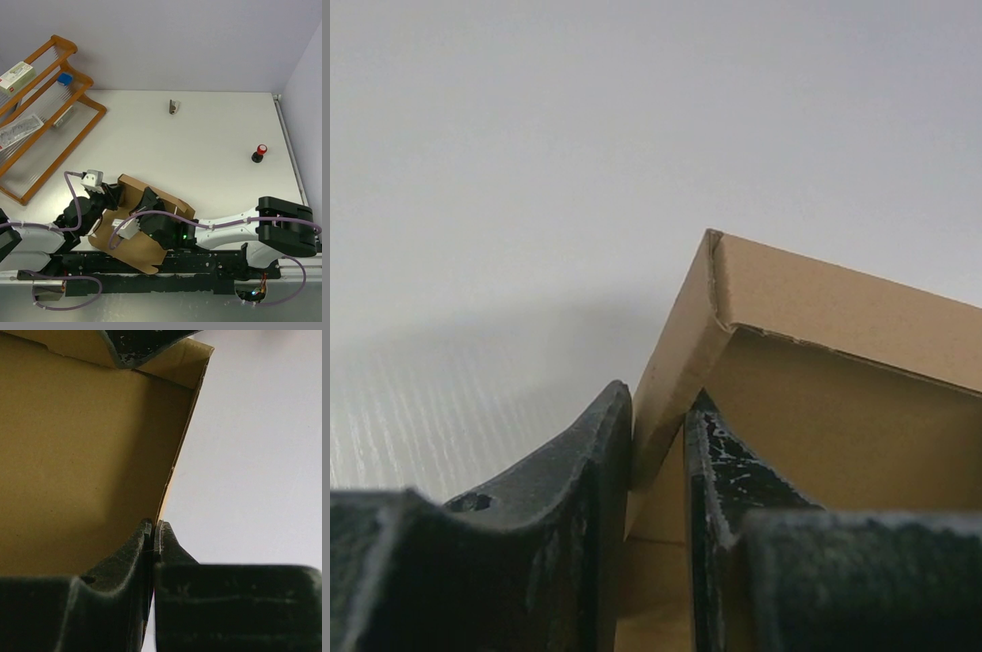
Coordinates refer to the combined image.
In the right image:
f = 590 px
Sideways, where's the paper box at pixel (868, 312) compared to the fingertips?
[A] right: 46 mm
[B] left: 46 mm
A
